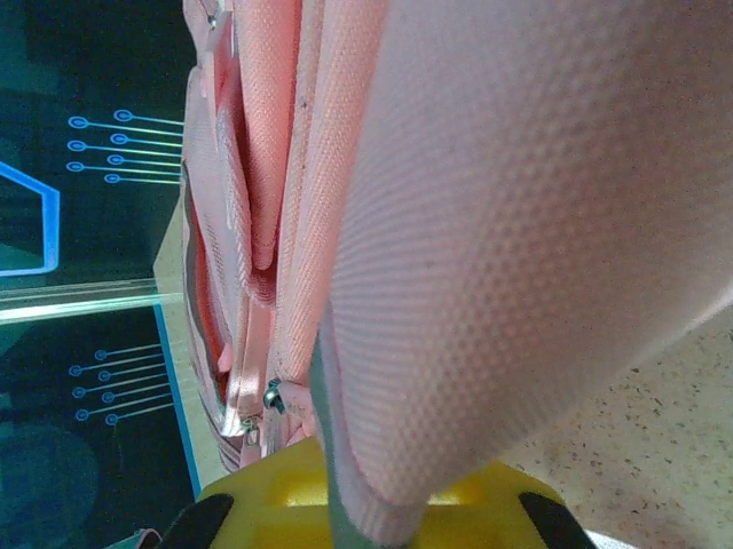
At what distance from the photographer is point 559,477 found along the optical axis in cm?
20.0

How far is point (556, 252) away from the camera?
50mm

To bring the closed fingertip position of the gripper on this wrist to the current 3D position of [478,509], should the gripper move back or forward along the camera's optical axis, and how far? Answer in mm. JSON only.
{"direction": "back", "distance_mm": 34}

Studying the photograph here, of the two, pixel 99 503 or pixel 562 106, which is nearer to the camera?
pixel 562 106

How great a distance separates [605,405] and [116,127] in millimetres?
515

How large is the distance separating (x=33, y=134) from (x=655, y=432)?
1.854 feet

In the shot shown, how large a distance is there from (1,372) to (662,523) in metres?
0.841

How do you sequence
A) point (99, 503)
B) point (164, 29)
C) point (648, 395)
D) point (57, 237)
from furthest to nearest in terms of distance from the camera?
1. point (99, 503)
2. point (57, 237)
3. point (164, 29)
4. point (648, 395)

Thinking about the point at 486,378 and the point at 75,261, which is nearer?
the point at 486,378

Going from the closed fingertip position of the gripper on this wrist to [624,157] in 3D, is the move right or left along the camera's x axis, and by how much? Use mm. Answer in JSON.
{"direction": "right", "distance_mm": 26}

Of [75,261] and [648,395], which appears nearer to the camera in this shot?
[648,395]

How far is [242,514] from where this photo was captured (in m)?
0.058

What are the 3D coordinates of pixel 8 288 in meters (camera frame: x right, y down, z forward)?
(-0.561, 0.015, 0.692)

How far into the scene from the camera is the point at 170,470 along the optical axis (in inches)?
29.18

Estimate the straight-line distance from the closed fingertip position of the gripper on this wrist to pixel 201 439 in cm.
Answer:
63.4

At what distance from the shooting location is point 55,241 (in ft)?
2.044

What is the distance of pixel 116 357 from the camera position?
2.520 feet

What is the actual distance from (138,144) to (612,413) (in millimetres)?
529

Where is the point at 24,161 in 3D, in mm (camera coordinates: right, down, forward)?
(-369, -126, 476)

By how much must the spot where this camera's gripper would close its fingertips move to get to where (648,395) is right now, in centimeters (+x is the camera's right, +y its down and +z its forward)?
(10.5, 0.9, 7.5)

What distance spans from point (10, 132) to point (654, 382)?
0.563m

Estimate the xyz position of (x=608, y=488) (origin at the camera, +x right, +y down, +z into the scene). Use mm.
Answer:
(99, 87, 183)

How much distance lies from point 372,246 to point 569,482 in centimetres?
18.6

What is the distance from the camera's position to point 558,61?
0.151 feet

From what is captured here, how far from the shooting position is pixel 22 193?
0.517 metres

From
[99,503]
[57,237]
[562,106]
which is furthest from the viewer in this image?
[99,503]

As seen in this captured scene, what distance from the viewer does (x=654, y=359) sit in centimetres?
16.6
